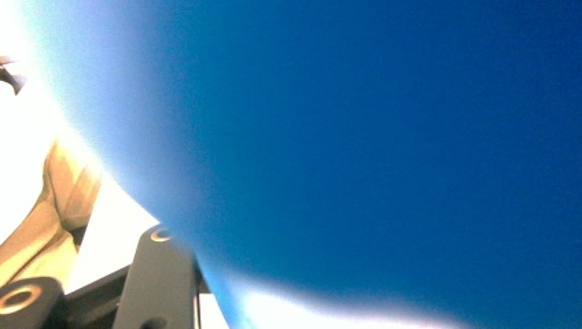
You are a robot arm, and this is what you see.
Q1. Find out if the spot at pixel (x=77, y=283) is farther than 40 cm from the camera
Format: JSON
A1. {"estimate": false}

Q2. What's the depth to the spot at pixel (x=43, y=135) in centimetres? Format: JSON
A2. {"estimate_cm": 32.3}

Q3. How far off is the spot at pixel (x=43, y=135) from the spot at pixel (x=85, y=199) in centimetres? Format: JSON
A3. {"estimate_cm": 8.4}

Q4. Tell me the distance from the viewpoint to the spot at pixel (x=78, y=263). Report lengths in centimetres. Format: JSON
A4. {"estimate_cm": 16.6}

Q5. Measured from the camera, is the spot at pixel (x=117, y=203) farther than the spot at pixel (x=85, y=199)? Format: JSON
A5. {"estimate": false}

